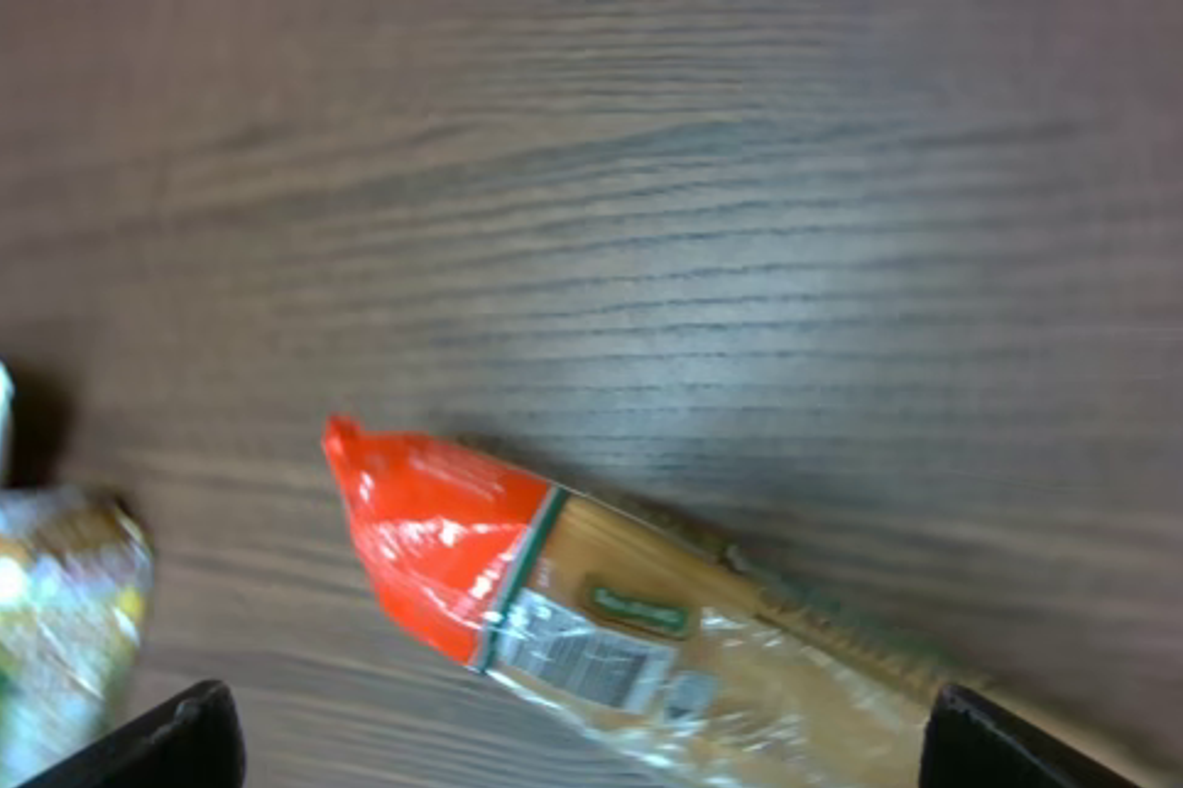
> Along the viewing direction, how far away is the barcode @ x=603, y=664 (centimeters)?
21.1 centimeters
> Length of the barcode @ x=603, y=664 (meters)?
0.043 meters
